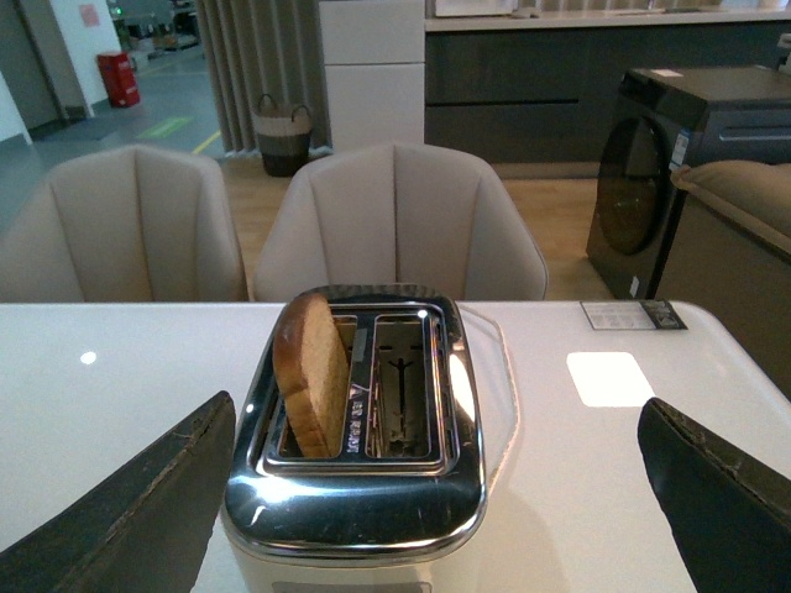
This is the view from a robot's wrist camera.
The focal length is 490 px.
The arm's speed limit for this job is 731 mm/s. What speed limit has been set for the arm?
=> The arm's speed limit is 731 mm/s.
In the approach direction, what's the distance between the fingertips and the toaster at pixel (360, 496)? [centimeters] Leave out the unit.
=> 10.0
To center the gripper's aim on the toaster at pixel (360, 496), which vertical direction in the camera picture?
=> down
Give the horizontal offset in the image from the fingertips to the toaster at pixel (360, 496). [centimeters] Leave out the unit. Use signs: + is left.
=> 2.7
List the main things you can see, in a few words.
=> Toaster, bread, table, chairs, washing machine, basket, cabinets.
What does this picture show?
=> A toaster with a slice of bread in one slot sits on a white table, with padded chairs, cabinets and a front-loading machine behind it.
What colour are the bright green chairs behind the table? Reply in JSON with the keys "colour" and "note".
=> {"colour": "light beige-grey", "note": "The chairs are not bright green."}
